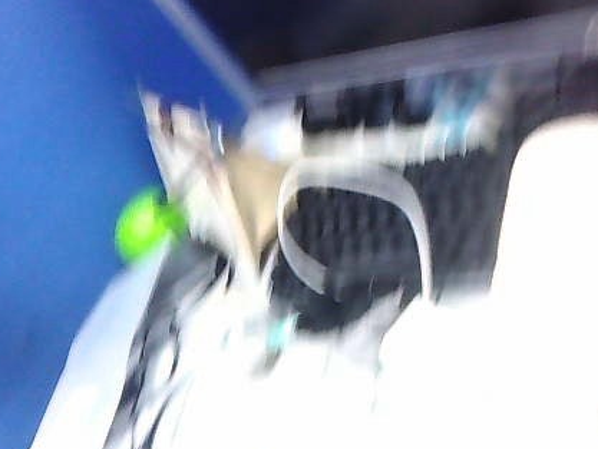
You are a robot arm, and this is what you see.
Distance of the point at (66, 30) from the lens?

27.3 inches or so.

Can you tell how far the point at (5, 385) is from the camera?

Estimated at 26.1 inches.

How far apart, point to point, are the point at (93, 112) and the point at (48, 256)?

~6.4 inches

